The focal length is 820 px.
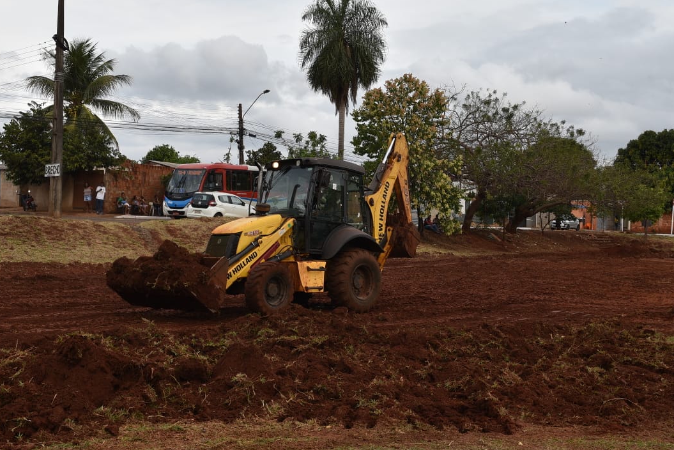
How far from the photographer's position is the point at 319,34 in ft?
139

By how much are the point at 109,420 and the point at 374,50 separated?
3736 centimetres

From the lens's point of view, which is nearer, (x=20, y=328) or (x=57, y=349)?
(x=57, y=349)

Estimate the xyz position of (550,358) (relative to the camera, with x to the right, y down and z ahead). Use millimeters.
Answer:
(2564, 1604, 10029)

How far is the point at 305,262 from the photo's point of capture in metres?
13.2

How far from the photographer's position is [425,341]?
10.6 m

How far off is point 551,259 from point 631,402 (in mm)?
23112

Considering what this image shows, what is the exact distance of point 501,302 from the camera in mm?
16500

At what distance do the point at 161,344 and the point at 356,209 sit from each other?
533cm

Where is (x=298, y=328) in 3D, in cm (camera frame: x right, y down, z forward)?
(-52, 137, 1094)

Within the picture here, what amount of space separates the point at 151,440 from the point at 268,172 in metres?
7.62

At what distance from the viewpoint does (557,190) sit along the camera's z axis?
40772 mm

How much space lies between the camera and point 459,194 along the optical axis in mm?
37482

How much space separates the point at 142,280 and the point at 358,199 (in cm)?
406

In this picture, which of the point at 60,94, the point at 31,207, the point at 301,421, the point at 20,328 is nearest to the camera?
the point at 301,421

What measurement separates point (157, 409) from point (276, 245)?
5583mm

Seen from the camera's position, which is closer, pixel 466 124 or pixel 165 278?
pixel 165 278

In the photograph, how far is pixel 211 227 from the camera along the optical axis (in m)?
31.2

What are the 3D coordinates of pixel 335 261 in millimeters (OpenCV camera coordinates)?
(-24, 601, 13703)

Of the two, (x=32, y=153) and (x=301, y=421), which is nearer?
(x=301, y=421)

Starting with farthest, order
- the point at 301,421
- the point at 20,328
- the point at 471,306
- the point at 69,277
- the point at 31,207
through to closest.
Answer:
1. the point at 31,207
2. the point at 69,277
3. the point at 471,306
4. the point at 20,328
5. the point at 301,421

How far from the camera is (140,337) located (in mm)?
9850

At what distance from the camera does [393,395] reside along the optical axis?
7.95 meters
